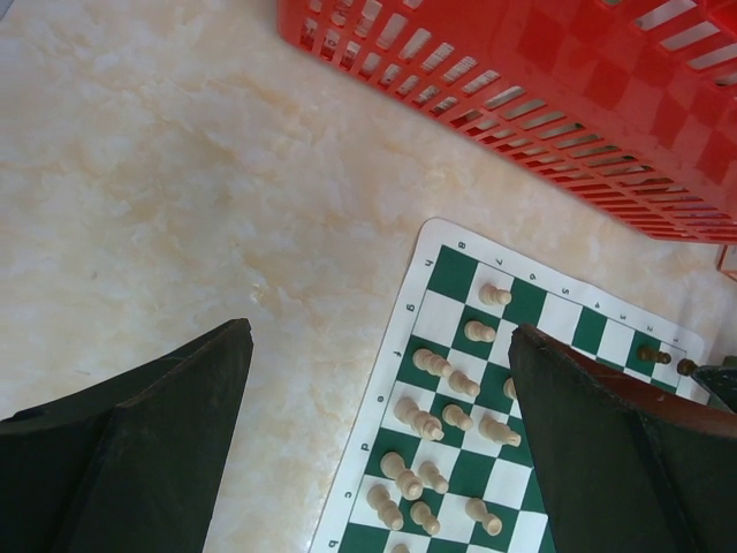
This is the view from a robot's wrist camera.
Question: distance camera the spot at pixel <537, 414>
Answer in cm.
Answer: Its depth is about 12.2 cm.

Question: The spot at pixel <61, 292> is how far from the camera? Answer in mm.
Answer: 273 mm, roughly.

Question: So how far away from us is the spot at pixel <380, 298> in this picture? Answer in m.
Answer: Approximately 0.340 m.

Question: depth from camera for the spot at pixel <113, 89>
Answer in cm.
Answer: It's about 27.9 cm away.

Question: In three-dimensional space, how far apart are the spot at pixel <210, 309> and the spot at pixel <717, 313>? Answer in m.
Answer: Straight line: 0.495 m.

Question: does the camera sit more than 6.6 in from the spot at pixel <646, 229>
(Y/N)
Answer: Y

